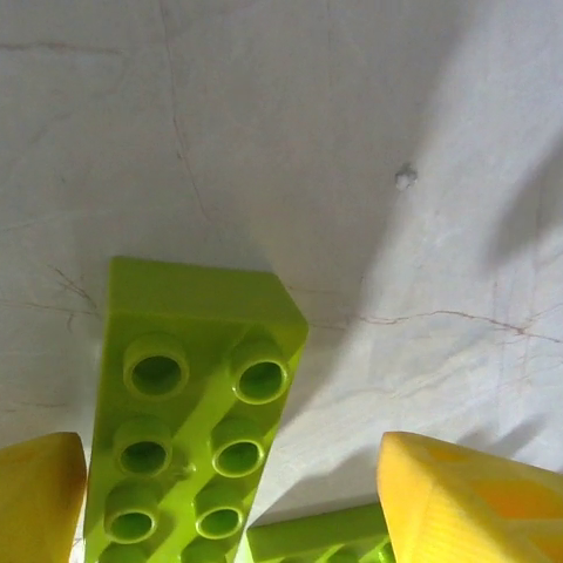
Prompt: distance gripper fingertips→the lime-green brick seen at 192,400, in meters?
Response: 0.023 m.

